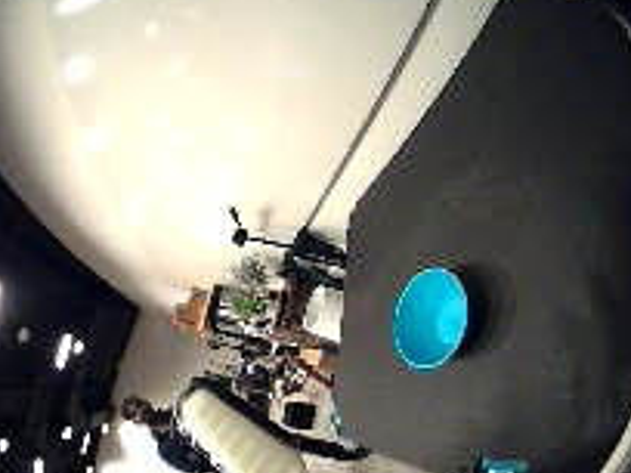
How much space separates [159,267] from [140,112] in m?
1.942

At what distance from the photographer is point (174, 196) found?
1249 mm

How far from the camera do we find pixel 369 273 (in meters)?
0.817

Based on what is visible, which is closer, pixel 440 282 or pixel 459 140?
pixel 440 282

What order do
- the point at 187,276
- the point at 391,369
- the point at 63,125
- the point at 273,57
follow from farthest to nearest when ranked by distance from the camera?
1. the point at 187,276
2. the point at 63,125
3. the point at 273,57
4. the point at 391,369

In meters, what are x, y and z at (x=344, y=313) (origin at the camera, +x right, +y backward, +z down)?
(0.117, -0.883, 0.289)

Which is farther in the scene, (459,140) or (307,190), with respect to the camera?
(307,190)

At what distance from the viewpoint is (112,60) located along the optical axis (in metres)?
0.569

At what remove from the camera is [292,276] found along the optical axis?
66.15 inches

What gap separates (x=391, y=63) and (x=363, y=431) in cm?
102.7

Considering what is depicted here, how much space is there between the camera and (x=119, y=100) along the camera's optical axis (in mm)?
724

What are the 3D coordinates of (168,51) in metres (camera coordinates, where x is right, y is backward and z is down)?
(-0.468, -0.589, -0.659)

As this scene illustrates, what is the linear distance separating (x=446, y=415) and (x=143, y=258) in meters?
2.666

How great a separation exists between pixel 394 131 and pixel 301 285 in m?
1.204

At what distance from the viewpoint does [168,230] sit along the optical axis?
1.567m

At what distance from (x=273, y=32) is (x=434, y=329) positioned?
87.2 cm

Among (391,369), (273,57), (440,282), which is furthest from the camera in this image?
(273,57)

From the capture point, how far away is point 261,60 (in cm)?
64.8

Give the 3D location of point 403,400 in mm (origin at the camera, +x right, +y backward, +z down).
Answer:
(208, -449, 350)

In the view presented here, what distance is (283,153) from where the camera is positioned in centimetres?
96.2

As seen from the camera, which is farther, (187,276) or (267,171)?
(187,276)

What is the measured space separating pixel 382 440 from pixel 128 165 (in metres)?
1.615

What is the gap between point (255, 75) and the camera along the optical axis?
0.693 metres
